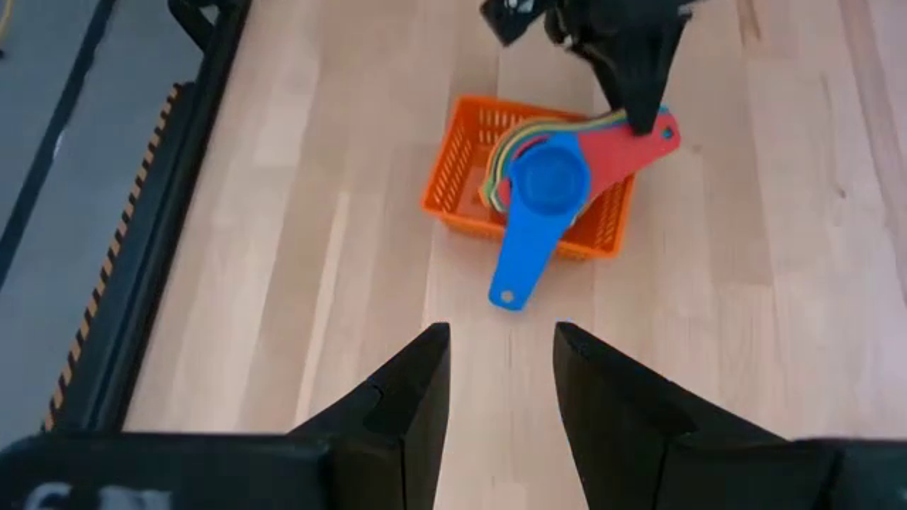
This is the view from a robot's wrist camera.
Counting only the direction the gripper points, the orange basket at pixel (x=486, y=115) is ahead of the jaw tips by 0.314 m.
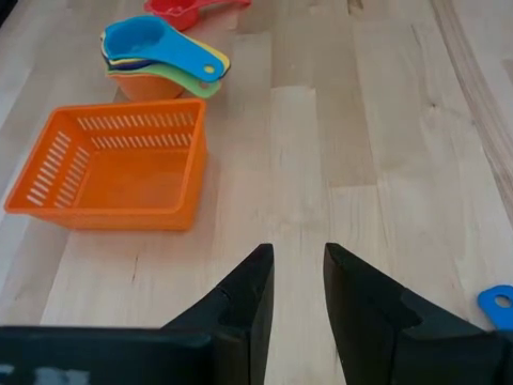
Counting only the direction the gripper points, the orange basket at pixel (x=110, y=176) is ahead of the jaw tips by 0.235 m.
